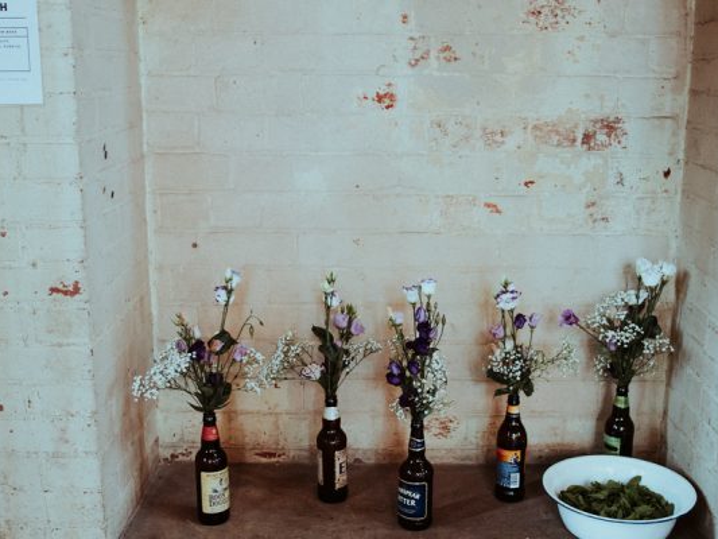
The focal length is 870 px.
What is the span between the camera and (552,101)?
255cm

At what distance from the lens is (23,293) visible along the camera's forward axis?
2.10 m

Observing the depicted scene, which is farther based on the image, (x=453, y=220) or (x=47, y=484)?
(x=453, y=220)

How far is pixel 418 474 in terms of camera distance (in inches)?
92.4

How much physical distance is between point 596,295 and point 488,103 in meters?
0.68

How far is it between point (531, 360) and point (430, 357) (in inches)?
14.2

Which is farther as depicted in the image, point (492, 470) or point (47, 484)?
point (492, 470)

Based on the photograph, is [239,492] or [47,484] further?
[239,492]

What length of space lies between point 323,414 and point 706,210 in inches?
48.1

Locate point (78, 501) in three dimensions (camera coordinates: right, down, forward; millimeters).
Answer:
(-709, 588, 2199)

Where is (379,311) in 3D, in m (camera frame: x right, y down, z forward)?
(0.06, 0.13, 2.67)

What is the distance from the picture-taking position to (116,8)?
2314mm

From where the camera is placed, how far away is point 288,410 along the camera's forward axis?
2736 millimetres

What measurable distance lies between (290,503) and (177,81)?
1277 mm

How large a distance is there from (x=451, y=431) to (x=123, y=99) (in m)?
1.41

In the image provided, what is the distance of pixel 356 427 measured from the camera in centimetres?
275

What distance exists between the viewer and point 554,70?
2534 millimetres

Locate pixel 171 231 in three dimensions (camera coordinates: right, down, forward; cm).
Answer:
(-57, -12, 263)

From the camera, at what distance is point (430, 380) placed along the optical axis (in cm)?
238

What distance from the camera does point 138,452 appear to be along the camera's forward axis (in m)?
2.52

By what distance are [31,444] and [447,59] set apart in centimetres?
154
